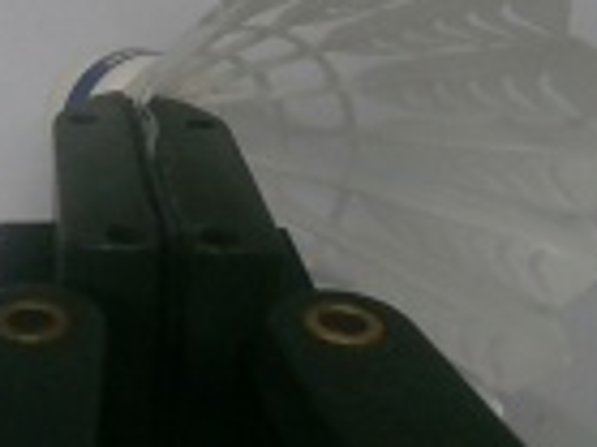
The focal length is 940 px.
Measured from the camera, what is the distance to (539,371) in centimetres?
14.2

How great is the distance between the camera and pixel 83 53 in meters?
0.178

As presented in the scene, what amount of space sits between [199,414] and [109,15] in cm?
11.6

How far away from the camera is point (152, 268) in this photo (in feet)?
0.270

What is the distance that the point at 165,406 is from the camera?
86mm

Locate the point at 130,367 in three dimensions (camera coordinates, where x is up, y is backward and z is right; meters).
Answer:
(-0.013, -0.083, -0.015)

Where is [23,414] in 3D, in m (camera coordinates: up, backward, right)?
(-0.013, -0.061, -0.018)

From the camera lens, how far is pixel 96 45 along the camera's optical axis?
178 mm

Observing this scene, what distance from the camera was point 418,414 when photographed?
2.67 inches

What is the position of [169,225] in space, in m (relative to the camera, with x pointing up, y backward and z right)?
(0.000, -0.087, -0.012)

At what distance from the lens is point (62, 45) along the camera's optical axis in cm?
17.8

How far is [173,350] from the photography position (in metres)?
0.083

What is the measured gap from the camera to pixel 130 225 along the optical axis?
85 mm
